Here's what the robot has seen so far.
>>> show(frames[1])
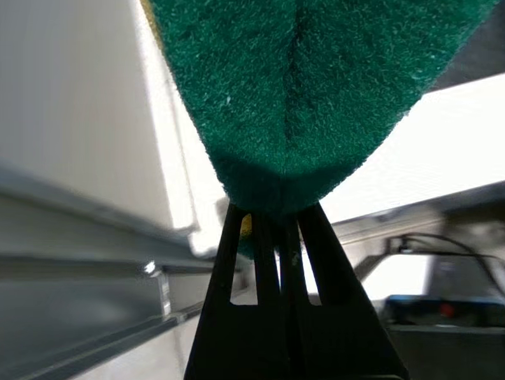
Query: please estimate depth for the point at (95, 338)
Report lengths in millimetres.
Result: roughly 305 millimetres
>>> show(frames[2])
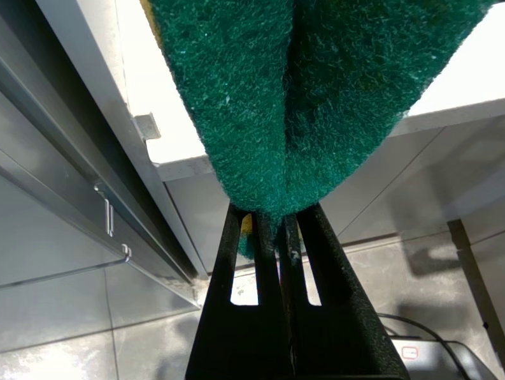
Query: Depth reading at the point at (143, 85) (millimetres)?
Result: roughly 380 millimetres
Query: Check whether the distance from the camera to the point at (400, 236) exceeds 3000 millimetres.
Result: no
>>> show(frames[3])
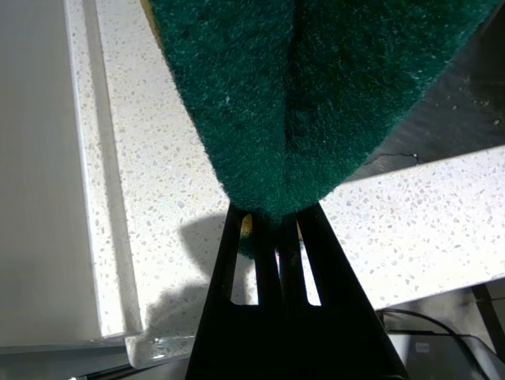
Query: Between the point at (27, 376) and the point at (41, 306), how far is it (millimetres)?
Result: roughly 41 millimetres
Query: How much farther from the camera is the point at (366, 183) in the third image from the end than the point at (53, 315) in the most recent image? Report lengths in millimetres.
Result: 157 millimetres
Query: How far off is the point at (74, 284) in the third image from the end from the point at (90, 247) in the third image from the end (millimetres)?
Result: roughly 31 millimetres
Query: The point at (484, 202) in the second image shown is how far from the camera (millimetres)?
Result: roughly 1024 millimetres
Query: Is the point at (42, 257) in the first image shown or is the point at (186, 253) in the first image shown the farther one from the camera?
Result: the point at (186, 253) in the first image shown
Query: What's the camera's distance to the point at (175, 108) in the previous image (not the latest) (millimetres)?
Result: roughly 380 millimetres
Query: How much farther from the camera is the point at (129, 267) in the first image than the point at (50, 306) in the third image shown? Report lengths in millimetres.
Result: 103 millimetres
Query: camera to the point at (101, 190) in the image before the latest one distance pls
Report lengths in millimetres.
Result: roughly 365 millimetres
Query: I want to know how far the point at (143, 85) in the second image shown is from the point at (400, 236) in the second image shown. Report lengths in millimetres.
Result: roughly 1029 millimetres
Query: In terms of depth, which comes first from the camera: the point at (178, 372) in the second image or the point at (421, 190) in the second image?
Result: the point at (421, 190) in the second image
